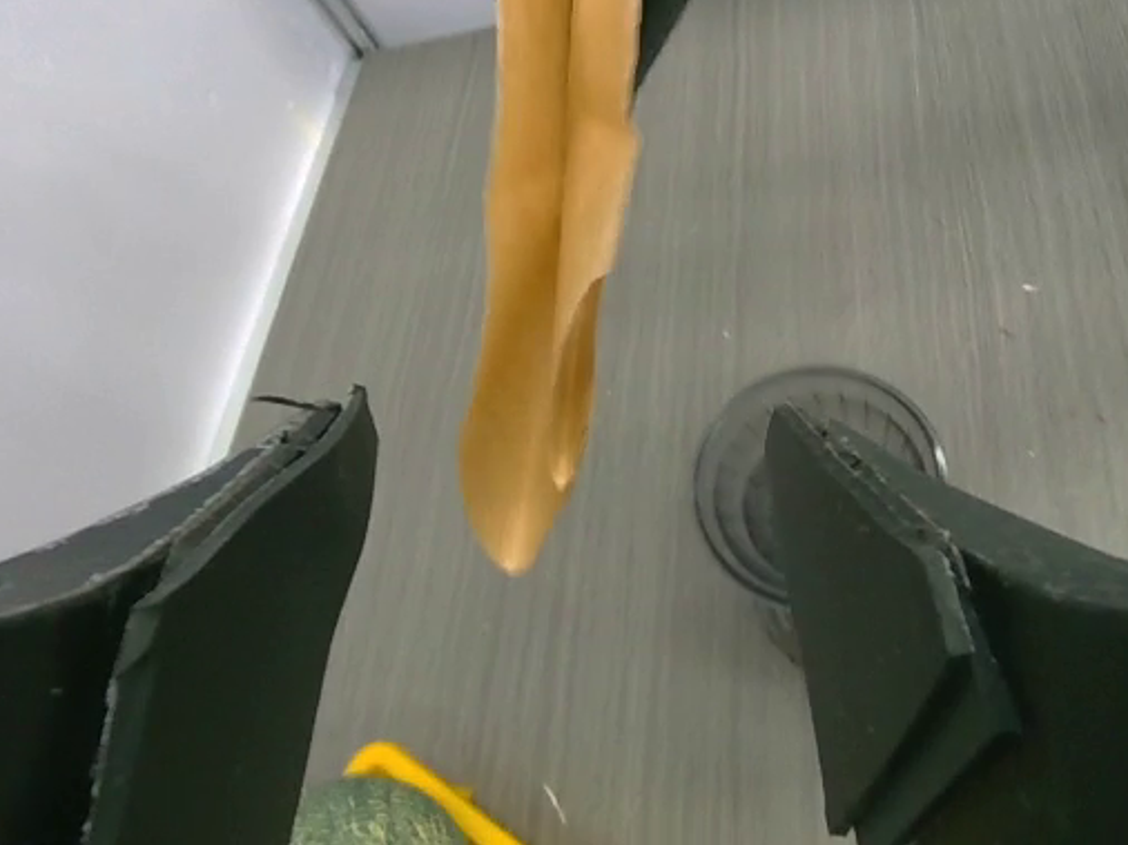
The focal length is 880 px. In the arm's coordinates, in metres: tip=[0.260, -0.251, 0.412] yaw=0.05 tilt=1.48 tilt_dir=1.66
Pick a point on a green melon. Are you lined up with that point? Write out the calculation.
Green melon: at (348, 814)
Where the gripper would land if lowered straight down: (873, 742)
Error right in the picture ≈ -0.221 m
Error up in the picture ≈ -0.034 m
Picture right, in the arm's axes = (cos(yaw), sin(yaw)) = (cos(0.05), sin(0.05)) = (0.999, 0.050)
Picture up, in the arm's axes = (-sin(yaw), cos(yaw)) = (-0.050, 0.999)
Move = error right * picture right + error up * picture up = -0.221 * (0.999, 0.050) + (-0.034) * (-0.050, 0.999) = (-0.219, -0.045) m
Goal = tip + move = (0.260, -0.251) + (-0.219, -0.045) = (0.041, -0.296) m
Length of the move = sqrt((-0.219)^2 + (-0.045)^2) = 0.224 m
Lined up (within 0.02 m)? 0.224 >= 0.02, so no
